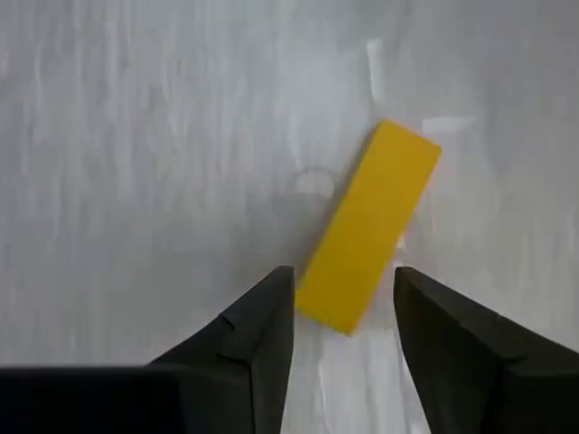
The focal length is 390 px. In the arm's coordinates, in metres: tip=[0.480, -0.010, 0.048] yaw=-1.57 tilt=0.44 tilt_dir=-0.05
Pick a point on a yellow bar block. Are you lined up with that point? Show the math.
Yellow bar block: at (369, 226)
Going straight down, the gripper lands at: (332, 277)
Error right in the picture ≈ 0.013 m
Error up in the picture ≈ 0.017 m
Picture right, in the arm's axes = (cos(yaw), sin(yaw)) = (cos(-1.57), sin(-1.57)) = (0.001, -1.000)
Picture up, in the arm's axes = (-sin(yaw), cos(yaw)) = (1.000, 0.001)
Move = error right × picture right + error up × picture up = 0.013 × (0.001, -1.000) + 0.017 × (1.000, 0.001) = (0.017, -0.013) m
New position = tip + move = (0.480, -0.010) + (0.017, -0.013) = (0.497, -0.023) m
Length of the move = √(0.017² + (-0.013)²) = 0.021 m
Lined up (within 0.02 m)? 0.021 ≥ 0.02, so no
